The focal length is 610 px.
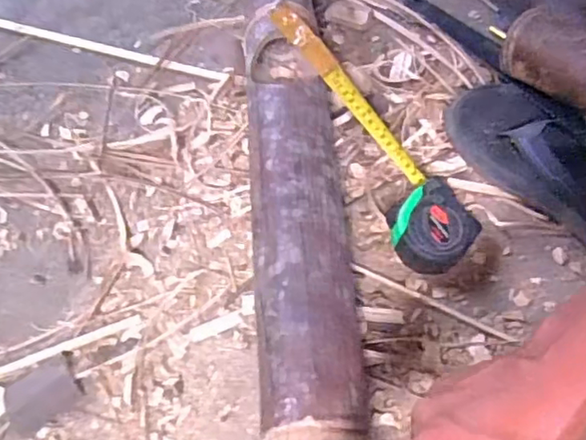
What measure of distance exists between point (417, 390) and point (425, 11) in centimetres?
47.6

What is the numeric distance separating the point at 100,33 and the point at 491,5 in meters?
0.500

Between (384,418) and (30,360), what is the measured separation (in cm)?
33.0

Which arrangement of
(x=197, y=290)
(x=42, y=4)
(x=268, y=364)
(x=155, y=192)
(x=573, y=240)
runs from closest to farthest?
(x=268, y=364) → (x=573, y=240) → (x=197, y=290) → (x=155, y=192) → (x=42, y=4)

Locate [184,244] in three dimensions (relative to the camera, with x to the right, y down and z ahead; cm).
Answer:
(-10.5, 2.4, 65.5)

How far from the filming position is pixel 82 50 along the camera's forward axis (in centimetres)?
80.3

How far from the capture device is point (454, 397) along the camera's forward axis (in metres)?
0.340

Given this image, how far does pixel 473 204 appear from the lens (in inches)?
24.24

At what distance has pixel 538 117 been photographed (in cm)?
59.9

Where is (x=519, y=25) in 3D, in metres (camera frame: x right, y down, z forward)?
(0.235, -0.203, 0.589)

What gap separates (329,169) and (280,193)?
0.054 meters

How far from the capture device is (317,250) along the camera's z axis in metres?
0.509

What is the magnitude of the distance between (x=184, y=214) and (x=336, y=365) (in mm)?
275

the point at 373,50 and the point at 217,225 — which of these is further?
the point at 373,50

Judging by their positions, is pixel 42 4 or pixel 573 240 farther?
pixel 42 4

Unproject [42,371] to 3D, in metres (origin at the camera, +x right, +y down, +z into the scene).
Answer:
(-0.217, 0.134, 0.606)

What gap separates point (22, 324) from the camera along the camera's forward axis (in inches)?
25.22

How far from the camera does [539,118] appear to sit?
1.969 ft

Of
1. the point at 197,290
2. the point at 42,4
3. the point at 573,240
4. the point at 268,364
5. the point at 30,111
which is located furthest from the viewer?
the point at 42,4

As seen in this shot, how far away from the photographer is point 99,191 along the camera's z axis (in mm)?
707

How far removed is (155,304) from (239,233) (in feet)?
0.341

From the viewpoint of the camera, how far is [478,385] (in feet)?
1.106

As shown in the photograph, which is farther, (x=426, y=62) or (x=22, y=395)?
(x=426, y=62)
